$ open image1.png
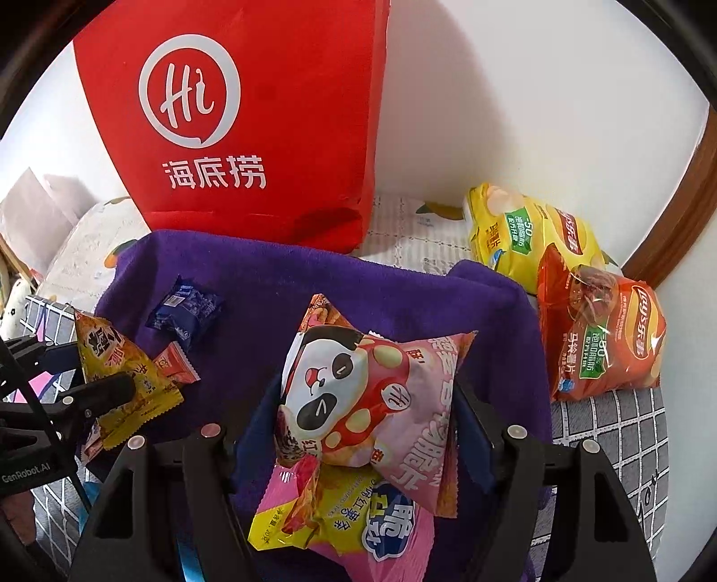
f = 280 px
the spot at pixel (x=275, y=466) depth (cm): 13.0
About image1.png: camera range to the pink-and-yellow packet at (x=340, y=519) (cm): 8.1
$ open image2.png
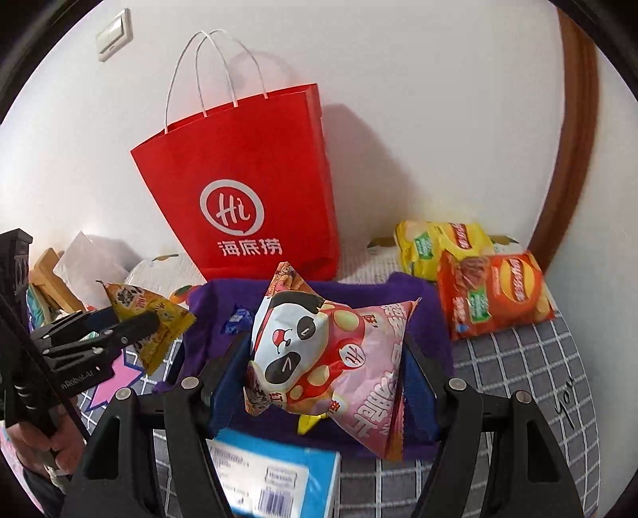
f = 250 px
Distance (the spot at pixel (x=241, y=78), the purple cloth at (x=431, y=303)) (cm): 39.8
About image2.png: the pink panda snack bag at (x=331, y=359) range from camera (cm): 9.2
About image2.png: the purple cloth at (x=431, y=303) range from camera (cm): 27.8
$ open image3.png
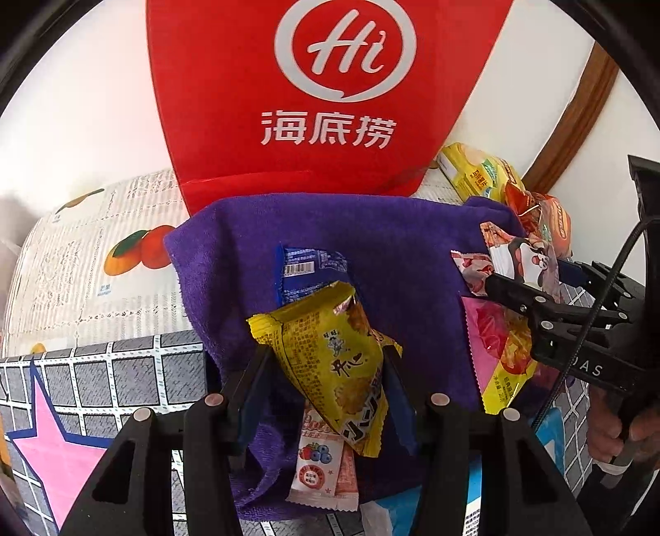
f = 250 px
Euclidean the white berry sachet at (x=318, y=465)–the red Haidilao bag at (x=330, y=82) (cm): 21.0
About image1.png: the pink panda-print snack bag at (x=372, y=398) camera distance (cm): 8.8
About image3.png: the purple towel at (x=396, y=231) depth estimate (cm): 21.3
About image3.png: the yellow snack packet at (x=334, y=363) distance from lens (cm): 10.1
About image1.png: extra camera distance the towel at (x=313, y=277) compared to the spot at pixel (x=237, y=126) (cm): 6.7
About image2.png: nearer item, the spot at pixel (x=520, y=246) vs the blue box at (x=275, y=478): blue box at (x=275, y=478)
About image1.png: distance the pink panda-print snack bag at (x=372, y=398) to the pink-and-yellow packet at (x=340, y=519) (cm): 5.2
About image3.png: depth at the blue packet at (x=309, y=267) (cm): 17.4
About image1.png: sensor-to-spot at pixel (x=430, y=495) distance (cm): 8.8
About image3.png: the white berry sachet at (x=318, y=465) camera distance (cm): 10.0
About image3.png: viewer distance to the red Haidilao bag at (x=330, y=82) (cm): 11.6
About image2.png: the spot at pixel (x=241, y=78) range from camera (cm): 25.1
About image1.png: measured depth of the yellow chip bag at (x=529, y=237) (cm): 19.7
